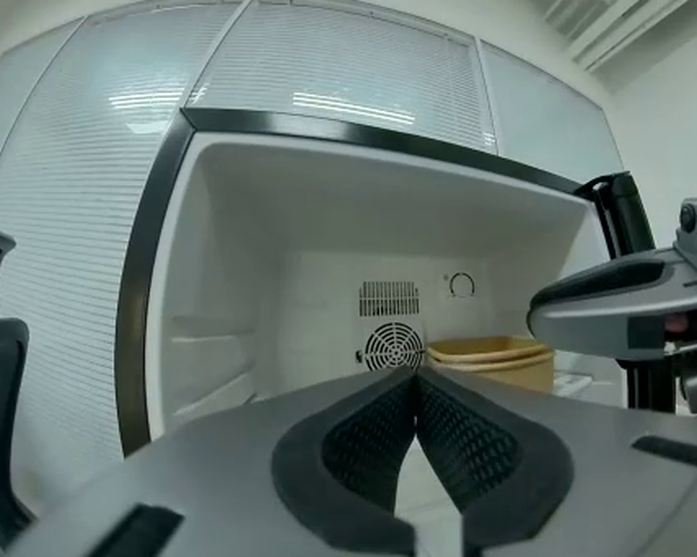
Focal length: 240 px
| the spot at (x=289, y=362) ↔ the container at (x=489, y=357) distance | 24.2 cm |
| depth to the container at (x=489, y=357) | 17.6 cm |
| the spot at (x=289, y=362) depth estimate | 32.2 cm |
| the spot at (x=458, y=33) compared to the spot at (x=222, y=95), nearer | The spot at (x=222, y=95) |
| the spot at (x=463, y=103) camera distance | 72.6 cm |
